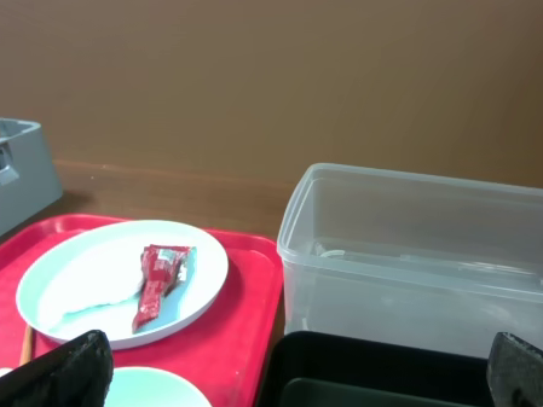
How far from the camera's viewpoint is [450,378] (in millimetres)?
274

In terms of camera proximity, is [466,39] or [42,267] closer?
[42,267]

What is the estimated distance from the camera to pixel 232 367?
0.309m

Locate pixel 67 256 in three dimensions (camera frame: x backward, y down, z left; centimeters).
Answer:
(-41.7, 5.5, 20.9)

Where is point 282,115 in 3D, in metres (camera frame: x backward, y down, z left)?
(-0.595, -0.133, -0.018)

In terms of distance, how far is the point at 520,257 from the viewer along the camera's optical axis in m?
0.404

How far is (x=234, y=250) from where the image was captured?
0.452 m

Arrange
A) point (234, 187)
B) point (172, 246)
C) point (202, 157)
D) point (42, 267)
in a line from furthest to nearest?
point (202, 157), point (234, 187), point (172, 246), point (42, 267)

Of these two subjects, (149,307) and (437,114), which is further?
(437,114)

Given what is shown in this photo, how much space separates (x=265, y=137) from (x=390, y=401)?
42.8cm

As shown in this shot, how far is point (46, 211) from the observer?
53.0cm

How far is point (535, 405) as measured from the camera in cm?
7.3

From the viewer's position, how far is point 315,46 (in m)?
0.543

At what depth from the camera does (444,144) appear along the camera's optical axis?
0.565 meters

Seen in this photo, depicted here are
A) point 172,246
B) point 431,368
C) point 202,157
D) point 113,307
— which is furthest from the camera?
point 202,157

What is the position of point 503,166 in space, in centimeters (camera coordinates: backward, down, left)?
(-56.1, -5.6, -34.8)

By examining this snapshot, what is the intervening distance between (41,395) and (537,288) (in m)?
0.451

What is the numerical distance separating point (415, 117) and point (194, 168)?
35.9 centimetres

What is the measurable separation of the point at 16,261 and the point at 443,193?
1.490 ft

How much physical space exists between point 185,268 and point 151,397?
0.554 feet

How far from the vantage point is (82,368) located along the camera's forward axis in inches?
3.37

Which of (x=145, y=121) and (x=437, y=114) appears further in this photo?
(x=145, y=121)

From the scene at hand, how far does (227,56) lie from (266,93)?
0.248 ft
